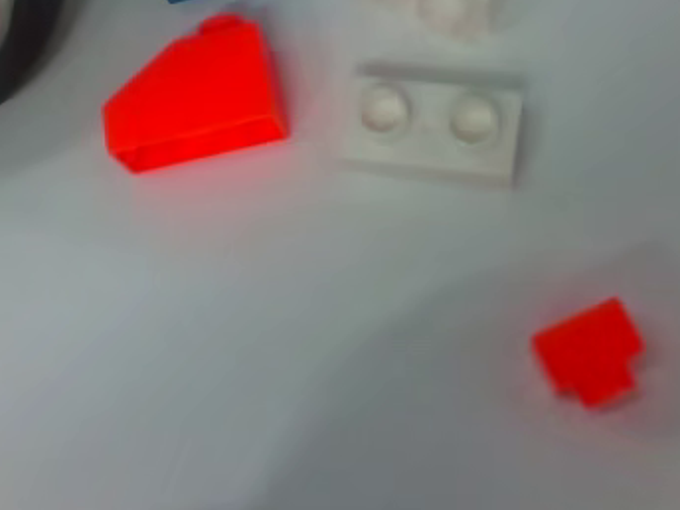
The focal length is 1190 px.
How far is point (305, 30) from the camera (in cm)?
23.3
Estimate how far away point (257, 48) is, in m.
0.219
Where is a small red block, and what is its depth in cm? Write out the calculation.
Pixel: (590, 350)
Endpoints: (548, 382), (640, 336)
Apparent size = sqrt((640 - 548)^2 + (382 - 336)^2) = 103 px
True size: about 1.7 cm
Depth = focal length * true size / apparent size = 1190 * 1.7 / 103 = 19.6 cm
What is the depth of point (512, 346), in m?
0.210
